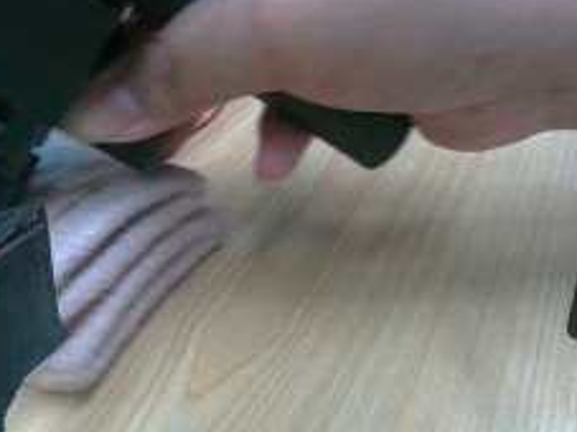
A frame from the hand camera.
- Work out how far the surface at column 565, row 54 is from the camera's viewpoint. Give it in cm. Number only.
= 11.1
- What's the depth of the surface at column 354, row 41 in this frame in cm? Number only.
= 11.3
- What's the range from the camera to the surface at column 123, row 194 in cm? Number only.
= 16.8
